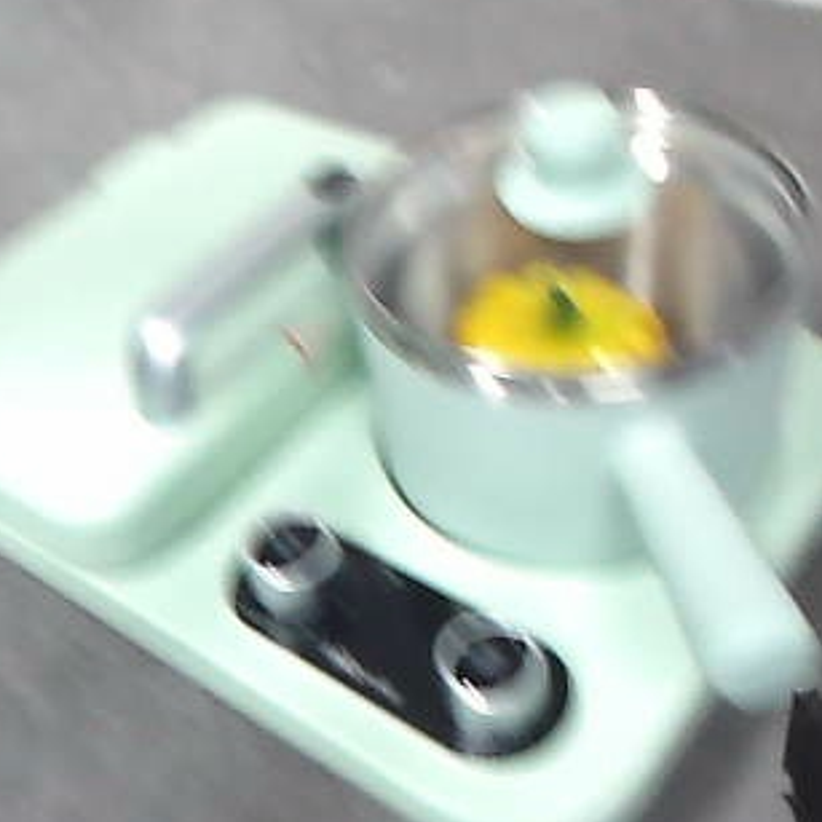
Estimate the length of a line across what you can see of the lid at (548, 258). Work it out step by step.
True size ≈ 15.4 cm
Opposite edges: (375, 333), (778, 159)
Size in the image = √((778 - 375)² + (333 - 159)²) = 439 px
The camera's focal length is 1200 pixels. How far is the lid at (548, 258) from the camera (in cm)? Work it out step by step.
Depth = focal length × true size / size in the image = 1200 × 15.4 / 439 = 42.1 cm
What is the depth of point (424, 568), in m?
0.434
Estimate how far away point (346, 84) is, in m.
0.803
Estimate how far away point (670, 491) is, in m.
0.369
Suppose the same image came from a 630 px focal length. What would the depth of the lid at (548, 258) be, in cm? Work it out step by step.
Depth = focal length × true size / size in the image = 630 × 15.4 / 439 = 22.1 cm
